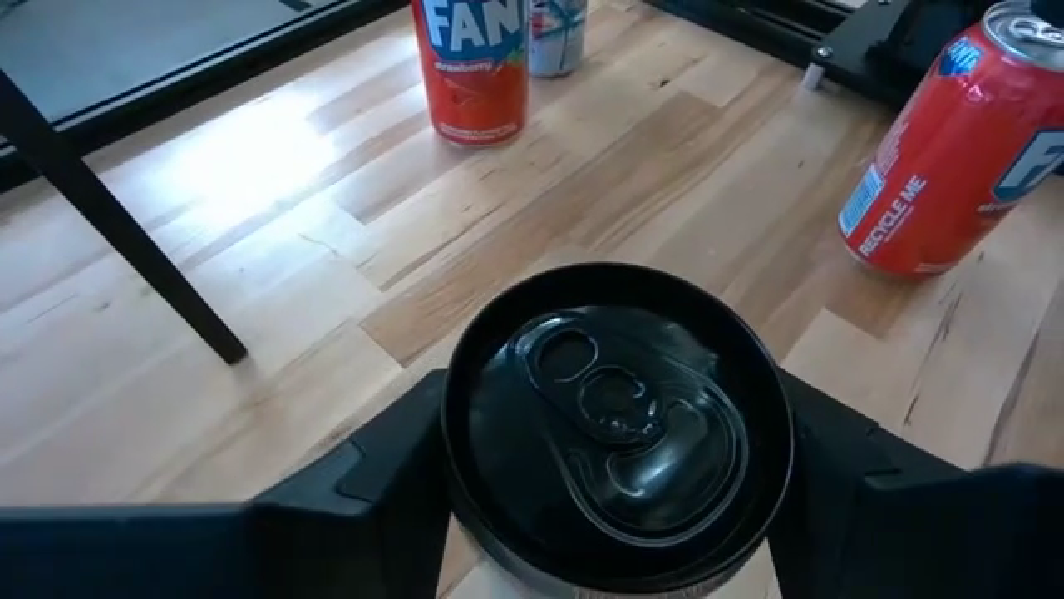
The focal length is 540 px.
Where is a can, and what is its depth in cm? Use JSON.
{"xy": [471, 30], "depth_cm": 28.5}
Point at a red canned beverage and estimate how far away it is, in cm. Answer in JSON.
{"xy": [970, 152], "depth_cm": 23.0}
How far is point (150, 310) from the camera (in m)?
0.279
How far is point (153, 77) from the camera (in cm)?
36.7
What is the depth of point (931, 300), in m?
0.286
